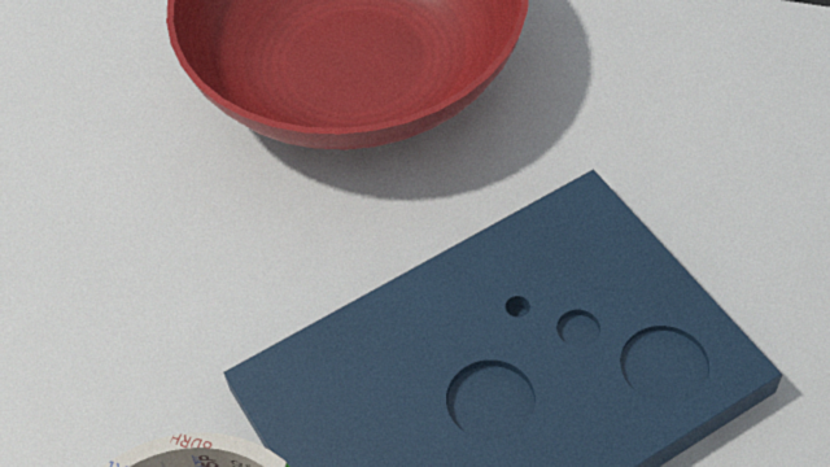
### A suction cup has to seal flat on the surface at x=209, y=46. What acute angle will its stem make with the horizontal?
39 deg

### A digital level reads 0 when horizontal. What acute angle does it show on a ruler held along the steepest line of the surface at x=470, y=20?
39 deg

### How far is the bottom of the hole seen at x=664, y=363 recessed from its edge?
3 millimetres

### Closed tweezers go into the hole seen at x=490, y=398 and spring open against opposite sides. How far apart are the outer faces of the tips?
32 millimetres

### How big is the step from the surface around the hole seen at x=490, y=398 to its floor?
5 millimetres

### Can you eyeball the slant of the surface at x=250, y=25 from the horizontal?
34 deg

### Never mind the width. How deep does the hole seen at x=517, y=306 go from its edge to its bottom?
8 millimetres

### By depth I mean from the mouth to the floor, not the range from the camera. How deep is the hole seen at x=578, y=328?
4 millimetres

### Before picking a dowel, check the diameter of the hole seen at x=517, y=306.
9 millimetres

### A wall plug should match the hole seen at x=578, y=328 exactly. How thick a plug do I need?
16 millimetres

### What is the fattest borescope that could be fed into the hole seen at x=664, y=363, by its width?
32 millimetres

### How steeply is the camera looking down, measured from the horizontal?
55 deg

